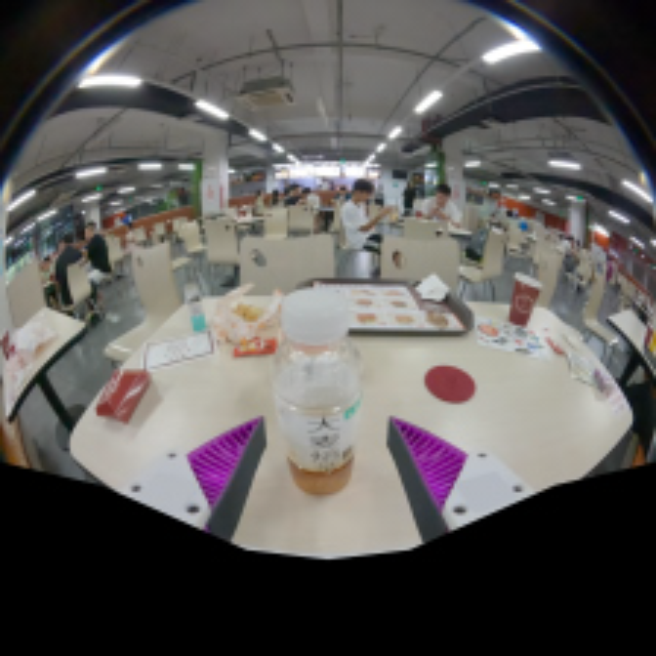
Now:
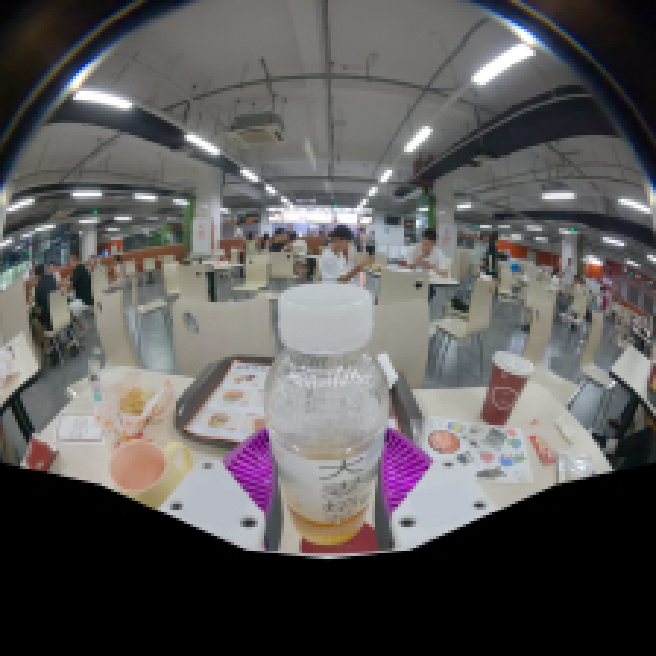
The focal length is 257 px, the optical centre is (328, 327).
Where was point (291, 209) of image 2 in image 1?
[297, 165]
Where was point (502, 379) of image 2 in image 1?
[522, 290]
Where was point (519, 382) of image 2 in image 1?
[535, 293]
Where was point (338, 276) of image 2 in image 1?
[358, 226]
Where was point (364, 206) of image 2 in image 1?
[371, 161]
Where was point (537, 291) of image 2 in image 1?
[544, 248]
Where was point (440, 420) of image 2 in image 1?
[482, 318]
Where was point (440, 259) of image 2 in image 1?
[454, 211]
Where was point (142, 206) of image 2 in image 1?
[145, 176]
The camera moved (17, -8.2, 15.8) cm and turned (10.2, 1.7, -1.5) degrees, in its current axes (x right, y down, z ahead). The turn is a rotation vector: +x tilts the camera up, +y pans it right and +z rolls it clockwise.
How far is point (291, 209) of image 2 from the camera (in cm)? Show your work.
Same point in image 1: (297, 165)
Lens distortion: too large to triangulate
Estimated depth ≈ 747.0 cm
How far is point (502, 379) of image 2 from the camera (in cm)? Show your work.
Same point in image 1: (522, 290)
Lens distortion: too large to triangulate
Estimated depth ≈ 36.4 cm
